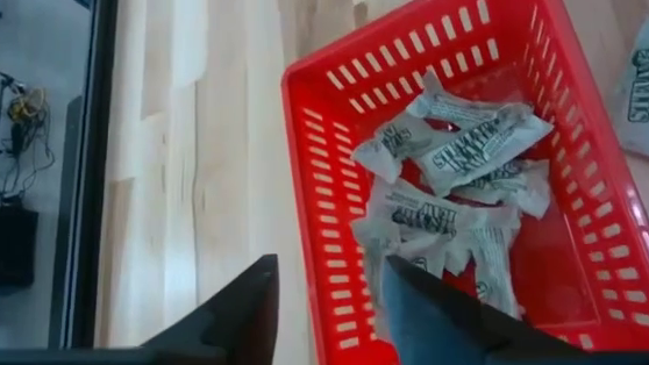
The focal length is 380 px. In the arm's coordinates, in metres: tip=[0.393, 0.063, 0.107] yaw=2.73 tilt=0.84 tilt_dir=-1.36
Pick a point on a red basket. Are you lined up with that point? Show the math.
Red basket: at (492, 38)
Spot straight below the gripper: (424, 292)
Offset right in the image ≈ 0.050 m
Offset up in the image ≈ 0.105 m
Image right, in the arm's axes = (cos(yaw), sin(yaw)) = (cos(2.73), sin(2.73)) = (-0.916, 0.400)
Image up, in the arm's axes = (-sin(yaw), cos(yaw)) = (-0.400, -0.916)
Move = offset right * image right + offset up * image up = 0.050 * (-0.916, 0.400) + 0.105 * (-0.400, -0.916) = (-0.088, -0.076) m
Goal = tip + move = (0.393, 0.063) + (-0.088, -0.076) = (0.305, -0.013) m
Distance to move = sqrt((-0.088)^2 + (-0.076)^2) = 0.116 m
Lined up (within 0.02 m)? 0.116 >= 0.02, so no
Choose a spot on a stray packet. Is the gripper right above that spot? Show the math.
Stray packet: at (515, 185)
Spot straight below the gripper: (424, 292)
Offset right in the image ≈ 0.048 m
Offset up in the image ≈ 0.043 m
Image right, in the arm's axes = (cos(yaw), sin(yaw)) = (cos(2.73), sin(2.73)) = (-0.916, 0.400)
Image up, in the arm's axes = (-sin(yaw), cos(yaw)) = (-0.400, -0.916)
Move = offset right * image right + offset up * image up = 0.048 * (-0.916, 0.400) + 0.043 * (-0.400, -0.916) = (-0.061, -0.020) m
Goal = tip + move = (0.393, 0.063) + (-0.061, -0.020) = (0.332, 0.043) m
Distance to move = sqrt((-0.061)^2 + (-0.020)^2) = 0.064 m
Lined up (within 0.02 m)? 0.064 >= 0.02, so no
